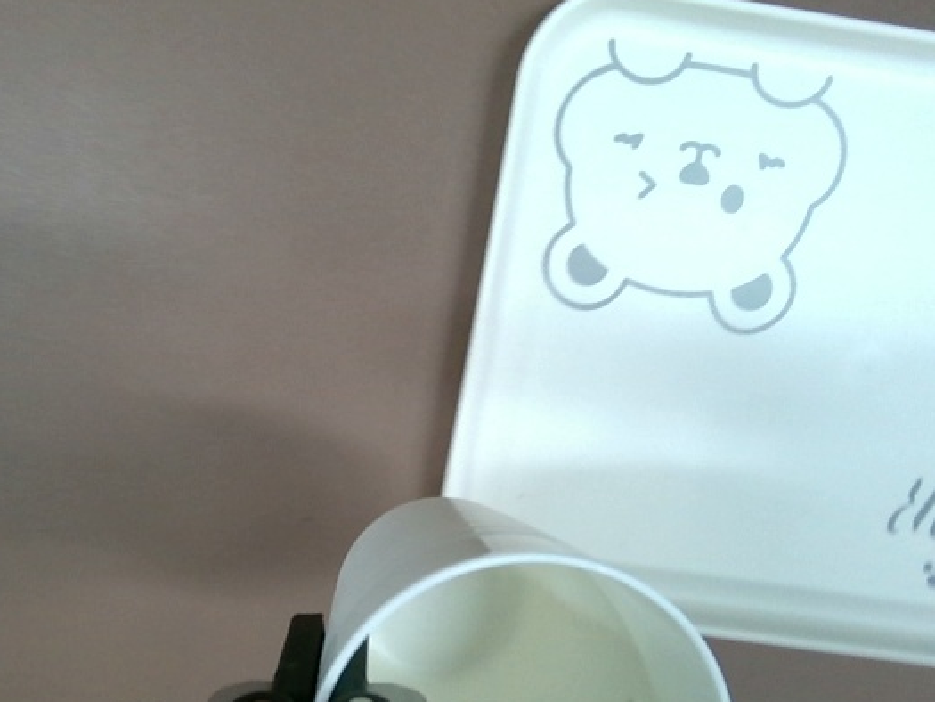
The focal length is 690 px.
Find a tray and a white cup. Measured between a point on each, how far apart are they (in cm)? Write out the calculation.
Tray: at (699, 394), depth ~ 26.0 cm
White cup: at (478, 612), depth ~ 20.2 cm
Gap in the image plane ~ 11.4 cm
Depth gap = 26.0 - 20.2 = 5.8 cm
Distance = sqrt(gap in the image plane**2 + depth gap**2) = sqrt(11.4**2 + 5.8**2) = 12.8 cm
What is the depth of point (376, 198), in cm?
24.6
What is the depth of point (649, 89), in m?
0.23
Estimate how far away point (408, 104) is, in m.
0.24
